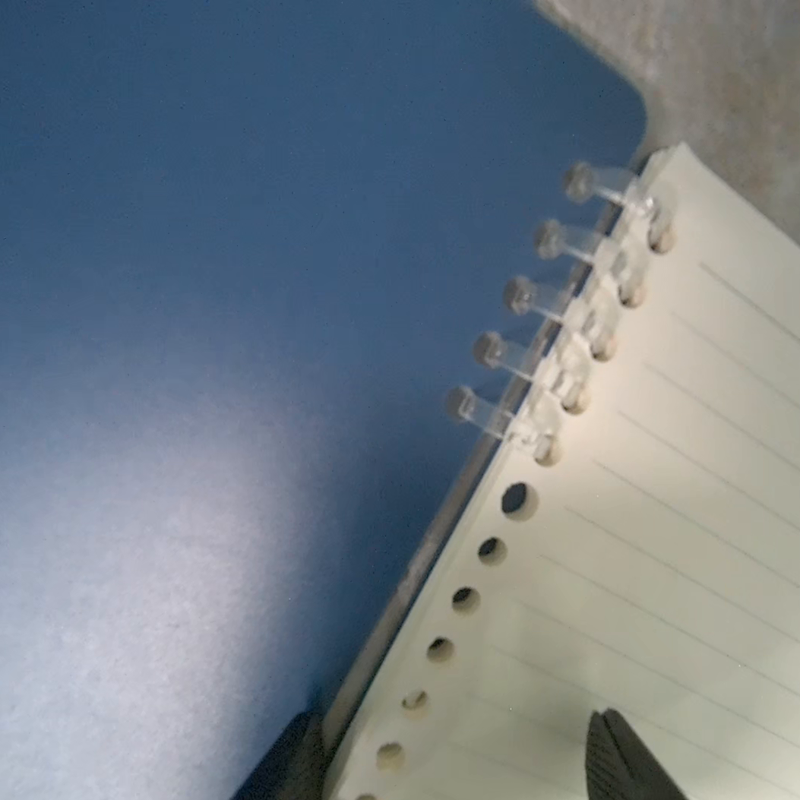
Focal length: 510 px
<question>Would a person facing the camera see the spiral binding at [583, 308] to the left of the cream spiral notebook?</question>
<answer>No.</answer>
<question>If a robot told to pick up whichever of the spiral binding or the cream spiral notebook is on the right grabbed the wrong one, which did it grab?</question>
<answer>The spiral binding.</answer>
